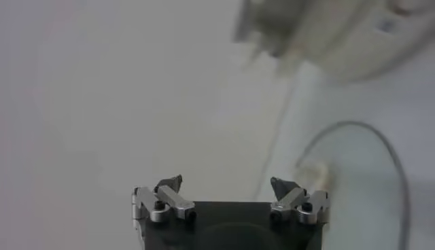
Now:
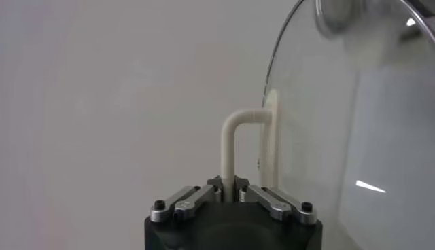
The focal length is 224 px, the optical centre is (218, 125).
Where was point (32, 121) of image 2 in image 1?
out of view
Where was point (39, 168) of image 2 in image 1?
out of view
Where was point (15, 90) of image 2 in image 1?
out of view
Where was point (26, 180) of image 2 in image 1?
out of view
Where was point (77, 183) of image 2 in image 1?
out of view
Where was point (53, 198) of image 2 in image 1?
out of view
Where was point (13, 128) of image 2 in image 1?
out of view
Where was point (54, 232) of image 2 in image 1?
out of view
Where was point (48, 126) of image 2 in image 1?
out of view
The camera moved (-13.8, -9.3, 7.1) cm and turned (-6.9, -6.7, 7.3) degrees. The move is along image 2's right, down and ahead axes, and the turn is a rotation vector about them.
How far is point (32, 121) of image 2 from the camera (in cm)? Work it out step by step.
Same point in image 1: out of view, so can't triangulate
Estimated depth ≈ 69.0 cm
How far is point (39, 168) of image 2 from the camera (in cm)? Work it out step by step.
Same point in image 1: out of view, so can't triangulate
Estimated depth ≈ 71.2 cm
